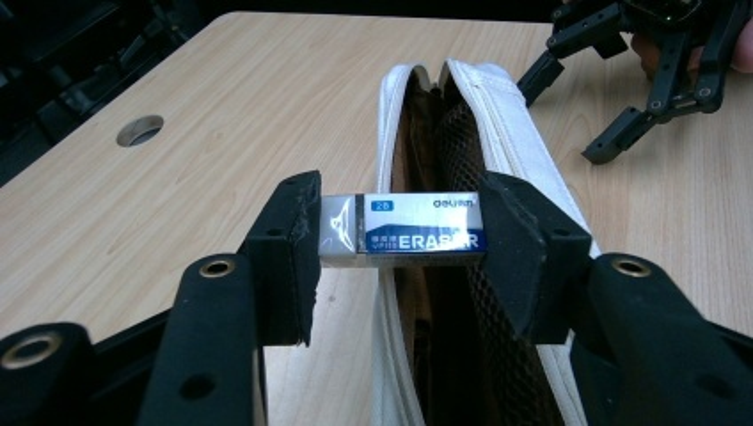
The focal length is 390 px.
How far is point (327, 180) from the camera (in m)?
0.300
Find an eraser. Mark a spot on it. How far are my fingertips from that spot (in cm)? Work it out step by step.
Where the fingertips would meet: pixel (411, 220), depth ~ 11.2 cm
Eraser: pixel (402, 229), depth ~ 10.2 cm
Ahead = object depth - fingertip depth = 10.2 - 11.2 = -1.0 cm
Right of the fingertips ~ -0.3 cm
Down from the fingertips ~ 0.2 cm
Straight-line distance = sqrt(ahead**2 + right**2 + down**2) = sqrt((-1.0)**2 + (-0.3)**2 + 0.2**2) = 1.1 cm
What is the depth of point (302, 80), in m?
0.397
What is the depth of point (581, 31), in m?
0.270
